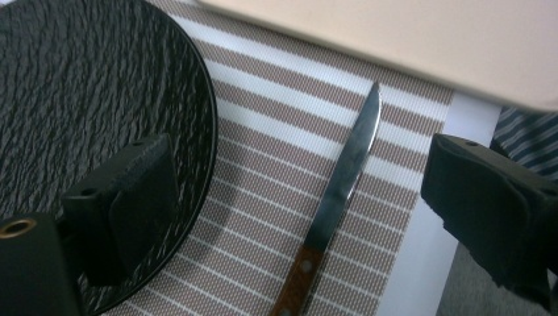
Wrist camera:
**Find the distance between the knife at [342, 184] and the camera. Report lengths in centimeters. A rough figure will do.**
17 centimeters

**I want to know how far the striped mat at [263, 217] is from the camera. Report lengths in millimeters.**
172 millimeters

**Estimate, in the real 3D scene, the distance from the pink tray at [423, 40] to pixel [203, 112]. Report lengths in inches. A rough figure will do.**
6 inches

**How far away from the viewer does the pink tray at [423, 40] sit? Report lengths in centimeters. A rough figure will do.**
18 centimeters

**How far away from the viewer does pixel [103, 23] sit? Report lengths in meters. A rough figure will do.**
0.19 meters

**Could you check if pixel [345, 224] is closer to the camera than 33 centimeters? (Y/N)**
Y

